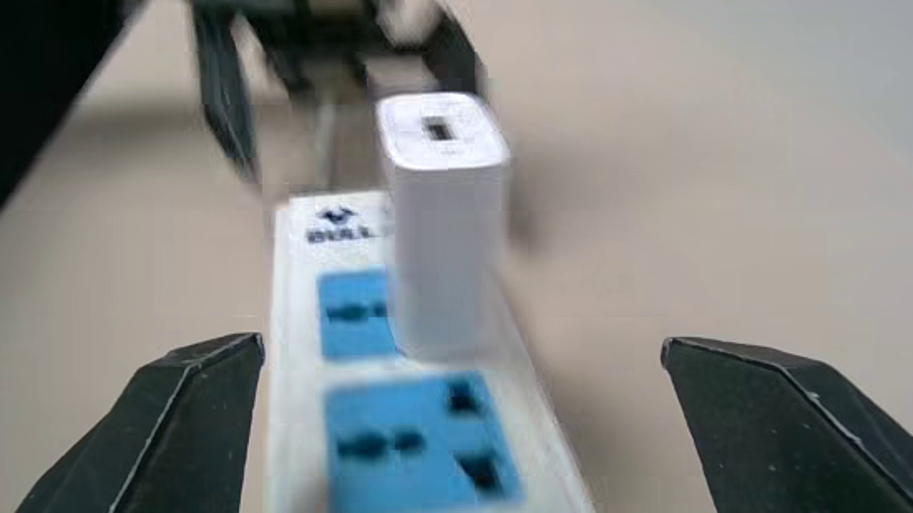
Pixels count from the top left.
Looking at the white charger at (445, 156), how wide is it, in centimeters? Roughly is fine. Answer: Probably around 2 centimeters.
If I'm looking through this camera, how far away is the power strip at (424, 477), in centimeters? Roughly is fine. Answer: It's about 12 centimeters away.
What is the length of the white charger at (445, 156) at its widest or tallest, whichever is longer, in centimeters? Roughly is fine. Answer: Best guess, 6 centimeters.
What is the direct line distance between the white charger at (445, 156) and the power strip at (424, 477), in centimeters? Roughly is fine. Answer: approx 6 centimeters
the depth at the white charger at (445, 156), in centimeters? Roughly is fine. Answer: That's 13 centimeters.
